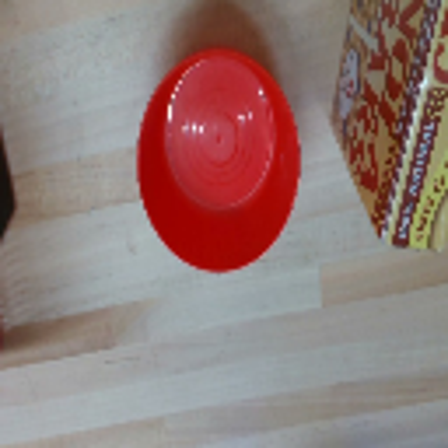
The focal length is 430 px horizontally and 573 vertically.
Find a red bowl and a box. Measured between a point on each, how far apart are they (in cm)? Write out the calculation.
Red bowl: pixel (218, 148), depth: about 31.3 cm
Box: pixel (390, 106), depth: about 21.4 cm
Difference across the image: about 8.6 cm
Depth difference = 31.3 - 21.4 = 9.9 cm
Distance = sqrt(difference across the image^2 + depth difference^2) = sqrt(8.6^2 + 9.9^2) = 13.1 cm
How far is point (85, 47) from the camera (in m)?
0.288
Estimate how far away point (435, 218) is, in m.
0.207
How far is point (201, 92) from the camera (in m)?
0.298
